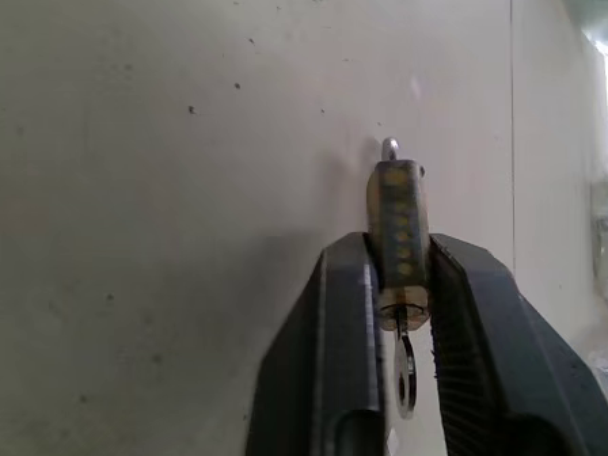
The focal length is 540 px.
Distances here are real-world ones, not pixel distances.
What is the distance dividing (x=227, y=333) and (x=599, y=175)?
0.45 meters

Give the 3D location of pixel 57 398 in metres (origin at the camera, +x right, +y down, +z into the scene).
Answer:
(-0.032, 0.022, 0.069)

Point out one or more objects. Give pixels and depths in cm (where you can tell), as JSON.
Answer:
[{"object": "key", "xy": [403, 371]}, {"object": "brass padlock", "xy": [398, 228], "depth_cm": 9.5}]

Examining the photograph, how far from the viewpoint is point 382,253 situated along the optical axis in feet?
0.30

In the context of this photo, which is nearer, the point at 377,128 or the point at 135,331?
the point at 135,331

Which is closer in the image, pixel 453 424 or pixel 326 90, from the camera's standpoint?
pixel 453 424

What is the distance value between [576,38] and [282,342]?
441mm

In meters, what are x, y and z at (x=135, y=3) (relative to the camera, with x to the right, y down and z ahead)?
(-0.028, -0.037, 0.086)

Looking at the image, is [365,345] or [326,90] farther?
[326,90]

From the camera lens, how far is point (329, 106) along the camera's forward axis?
127 mm

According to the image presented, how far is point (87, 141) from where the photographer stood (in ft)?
0.25

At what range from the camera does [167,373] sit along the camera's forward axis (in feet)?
0.27

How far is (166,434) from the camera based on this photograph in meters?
0.08

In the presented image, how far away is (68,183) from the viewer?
0.240 ft

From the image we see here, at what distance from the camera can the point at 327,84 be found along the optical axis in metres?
0.13

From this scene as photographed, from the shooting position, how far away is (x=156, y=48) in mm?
89

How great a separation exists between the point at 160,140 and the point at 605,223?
0.39 m

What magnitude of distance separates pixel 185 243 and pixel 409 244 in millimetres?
38
